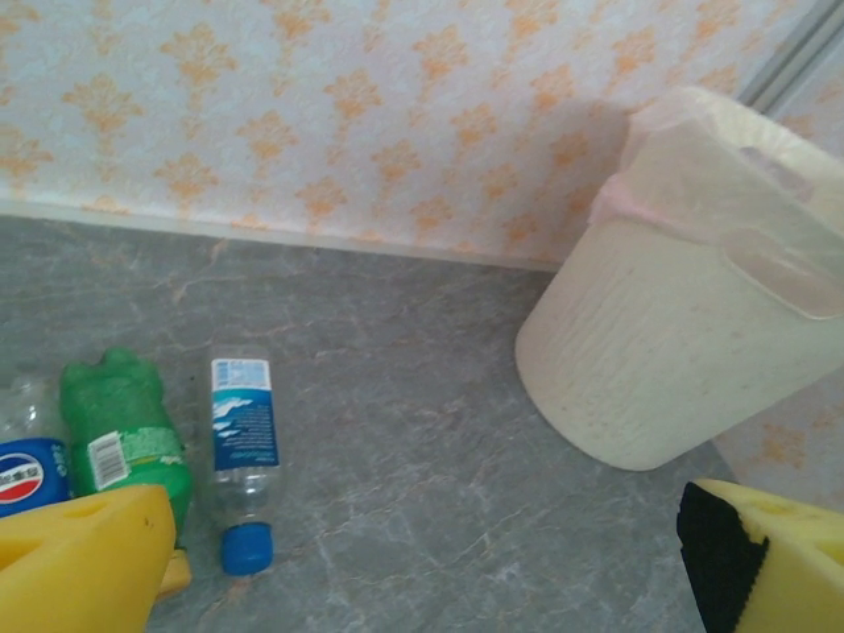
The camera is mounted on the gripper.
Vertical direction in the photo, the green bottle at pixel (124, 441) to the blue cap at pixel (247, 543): down.
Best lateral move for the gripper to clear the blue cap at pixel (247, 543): right.
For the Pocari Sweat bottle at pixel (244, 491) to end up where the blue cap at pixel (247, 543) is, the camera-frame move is 0 in to the right, 1 in down and 1 in back.
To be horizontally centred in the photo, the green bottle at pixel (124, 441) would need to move right.
